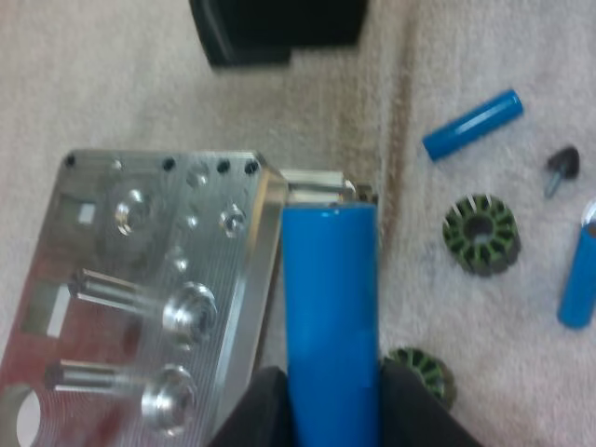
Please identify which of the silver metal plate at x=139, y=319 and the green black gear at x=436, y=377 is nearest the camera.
The green black gear.
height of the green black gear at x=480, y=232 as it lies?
3.9 centimeters.
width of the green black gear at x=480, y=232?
4.0 centimeters.
